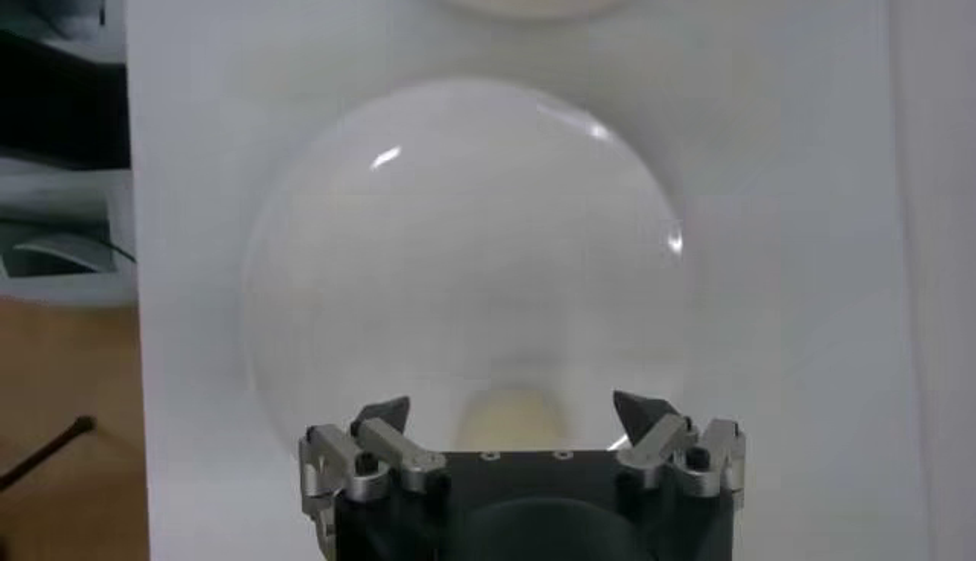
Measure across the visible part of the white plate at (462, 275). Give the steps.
Real span ~ 30.4 cm
Opposite edges: (247, 264), (680, 264)
Span in the image = 680 - 247 = 433 px
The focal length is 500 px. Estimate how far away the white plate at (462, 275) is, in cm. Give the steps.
Depth = focal length * real span / span in the image = 500 * 30.4 / 433 = 35.1 cm
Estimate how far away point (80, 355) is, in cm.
101.5
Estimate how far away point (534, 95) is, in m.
0.35
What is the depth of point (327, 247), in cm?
34.8
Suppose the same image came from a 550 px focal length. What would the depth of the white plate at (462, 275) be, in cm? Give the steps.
Depth = focal length * real span / span in the image = 550 * 30.4 / 433 = 38.6 cm
